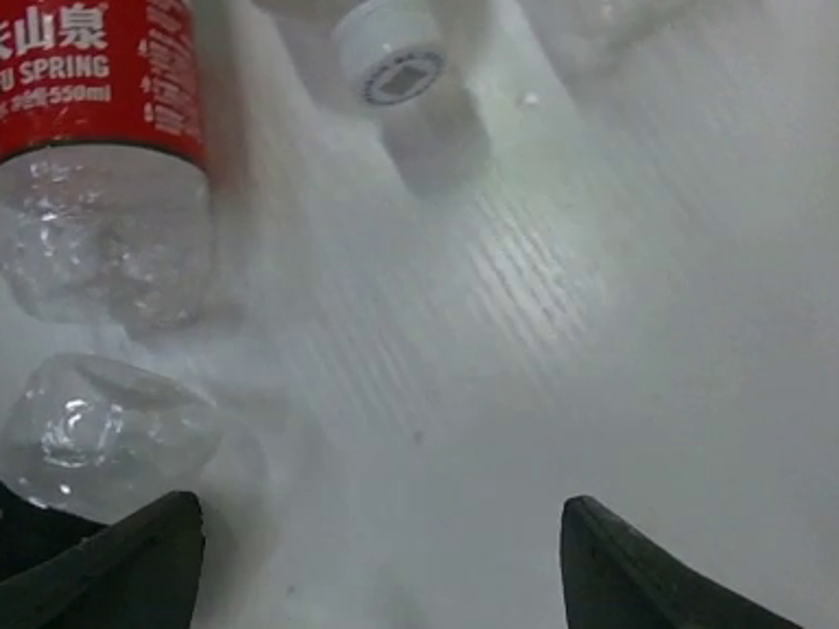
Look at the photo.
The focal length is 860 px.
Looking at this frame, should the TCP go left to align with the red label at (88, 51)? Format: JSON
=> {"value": true}
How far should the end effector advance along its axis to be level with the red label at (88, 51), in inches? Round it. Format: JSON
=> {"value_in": 5}
